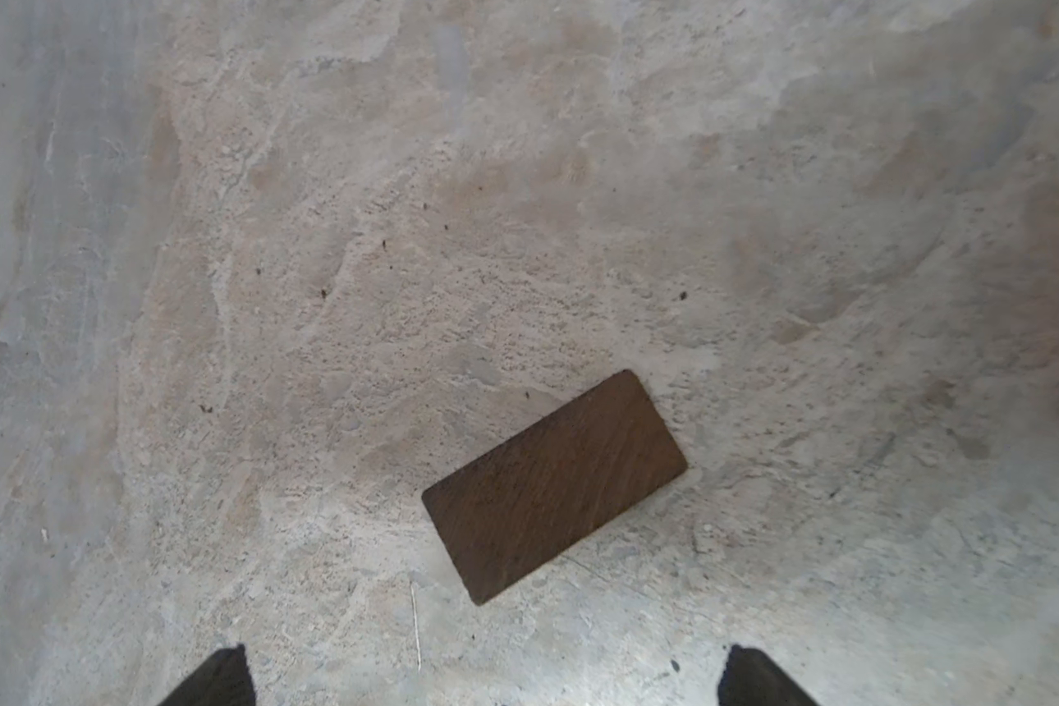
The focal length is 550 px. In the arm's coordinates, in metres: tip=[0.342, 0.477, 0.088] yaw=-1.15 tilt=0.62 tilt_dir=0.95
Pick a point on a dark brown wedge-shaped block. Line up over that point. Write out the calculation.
Dark brown wedge-shaped block: pixel (520, 505)
Where the gripper would land: (556, 570)
Error right in the picture ≈ -0.010 m
Error up in the picture ≈ 0.017 m
Picture right, in the arm's axes = (cos(yaw), sin(yaw)) = (cos(-1.15), sin(-1.15)) = (0.408, -0.913)
Picture up, in the arm's axes = (-sin(yaw), cos(yaw)) = (0.913, 0.408)
Move = error right × picture right + error up × picture up = -0.010 × (0.408, -0.913) + 0.017 × (0.913, 0.408) = (0.011, 0.016) m
New position = tip + move = (0.342, 0.477) + (0.011, 0.016) = (0.353, 0.493) m
Distance to move = √(0.011² + 0.016²) = 0.019 m
Lined up before moving (within 0.02 m)? 0.019 < 0.02, so yes
